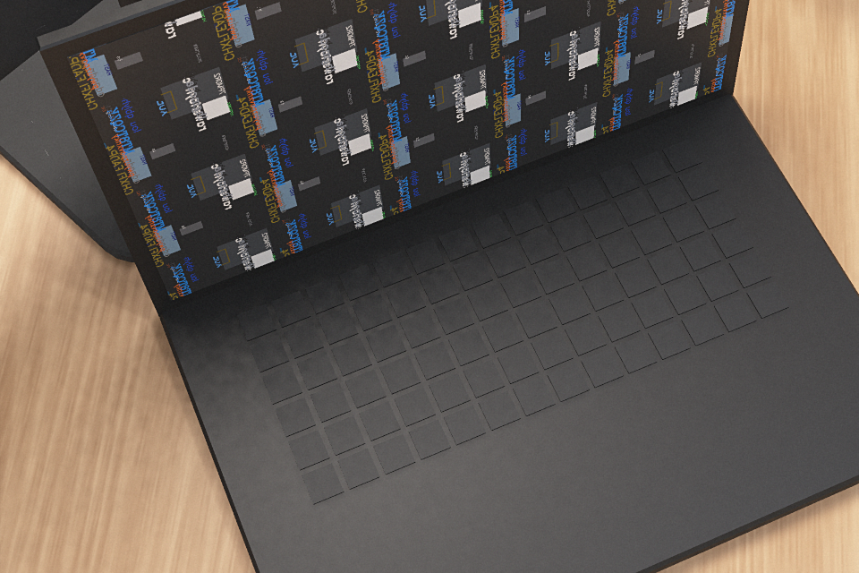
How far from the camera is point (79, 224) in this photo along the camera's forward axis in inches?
30.33

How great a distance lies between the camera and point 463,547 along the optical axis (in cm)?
68.1

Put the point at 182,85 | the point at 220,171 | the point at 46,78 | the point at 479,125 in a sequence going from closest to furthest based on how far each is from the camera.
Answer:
the point at 182,85, the point at 220,171, the point at 479,125, the point at 46,78

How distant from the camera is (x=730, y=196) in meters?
0.762

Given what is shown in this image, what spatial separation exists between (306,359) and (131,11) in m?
0.220

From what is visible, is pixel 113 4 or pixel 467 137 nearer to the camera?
pixel 467 137

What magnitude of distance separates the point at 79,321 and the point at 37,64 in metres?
0.164

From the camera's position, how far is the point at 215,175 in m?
0.669

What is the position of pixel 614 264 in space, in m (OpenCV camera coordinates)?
(0.097, -0.011, 0.745)

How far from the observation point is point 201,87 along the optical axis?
0.619 m

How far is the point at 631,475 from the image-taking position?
0.694 m

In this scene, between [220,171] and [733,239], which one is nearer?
[220,171]

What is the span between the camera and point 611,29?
2.301 ft

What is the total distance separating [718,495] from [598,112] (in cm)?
21.0

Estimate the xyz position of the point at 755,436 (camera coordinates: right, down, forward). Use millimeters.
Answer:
(161, 74, 701)

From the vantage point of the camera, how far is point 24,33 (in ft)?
2.274

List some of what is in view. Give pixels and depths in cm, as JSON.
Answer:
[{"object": "laptop", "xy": [472, 276], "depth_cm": 74.4}]

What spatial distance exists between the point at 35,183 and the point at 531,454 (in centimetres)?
31.2
